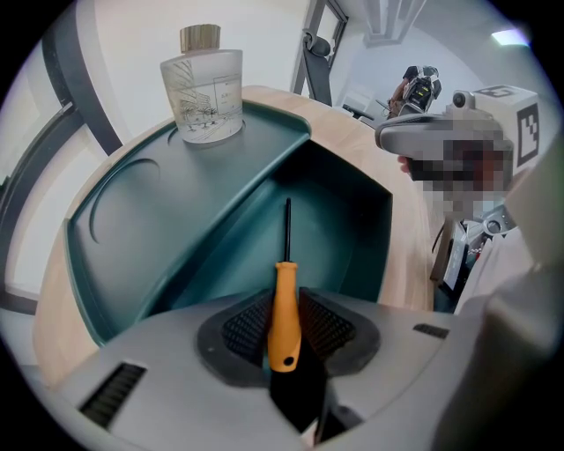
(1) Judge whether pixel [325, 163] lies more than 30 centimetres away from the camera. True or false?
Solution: false
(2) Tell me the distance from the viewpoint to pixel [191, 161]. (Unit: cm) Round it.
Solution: 9 centimetres.
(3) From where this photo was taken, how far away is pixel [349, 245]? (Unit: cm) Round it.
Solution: 15 centimetres.
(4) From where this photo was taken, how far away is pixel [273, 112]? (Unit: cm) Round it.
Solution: The camera is 12 centimetres from pixel [273, 112].
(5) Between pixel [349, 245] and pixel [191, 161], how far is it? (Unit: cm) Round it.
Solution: About 18 centimetres, straight-line.
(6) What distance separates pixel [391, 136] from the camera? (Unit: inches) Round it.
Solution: Looks like 3 inches.
